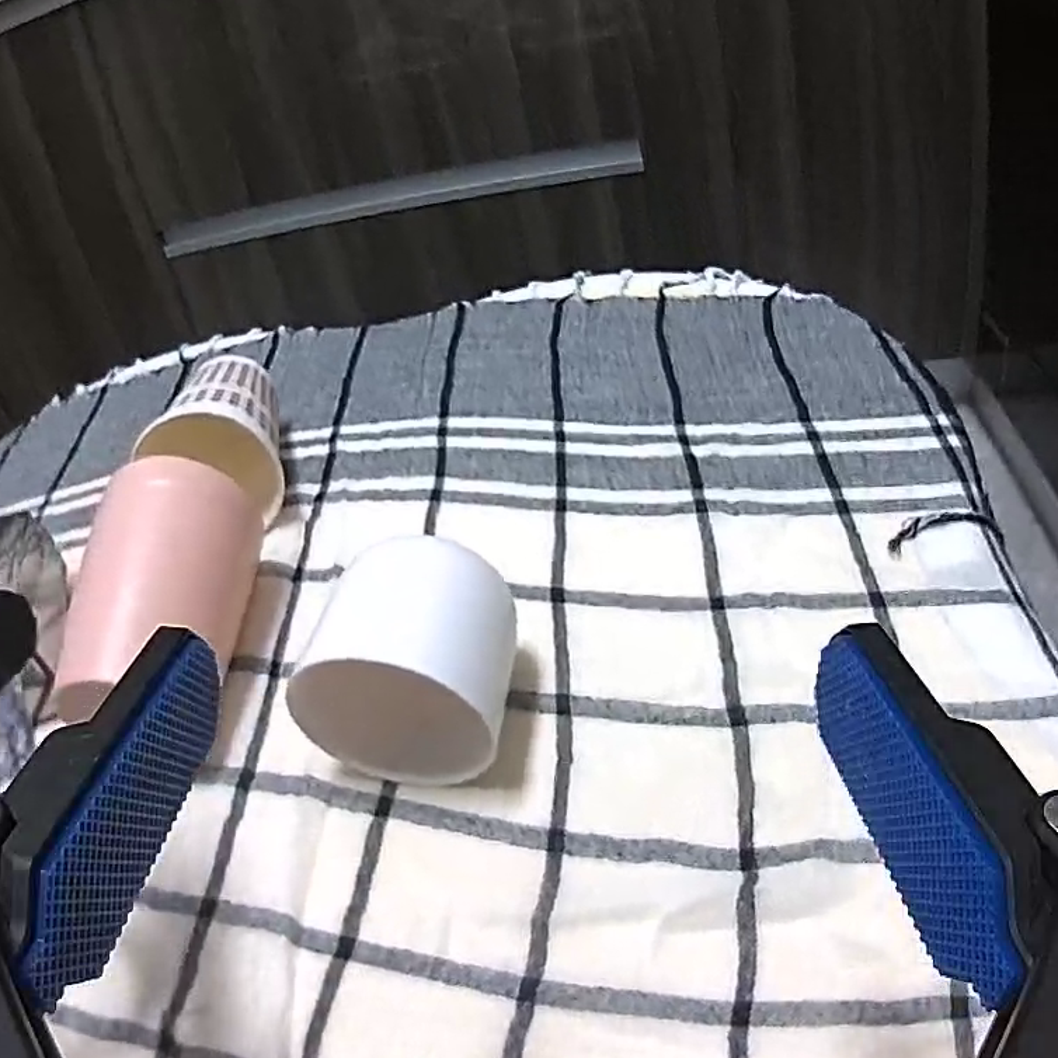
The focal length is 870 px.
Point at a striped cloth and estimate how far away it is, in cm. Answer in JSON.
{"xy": [625, 994], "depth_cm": 19.6}
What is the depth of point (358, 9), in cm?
84.2
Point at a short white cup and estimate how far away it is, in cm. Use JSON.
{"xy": [399, 689], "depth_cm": 24.1}
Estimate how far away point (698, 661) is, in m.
0.292
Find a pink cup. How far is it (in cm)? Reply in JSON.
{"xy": [171, 550], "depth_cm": 30.5}
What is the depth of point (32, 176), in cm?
95.1
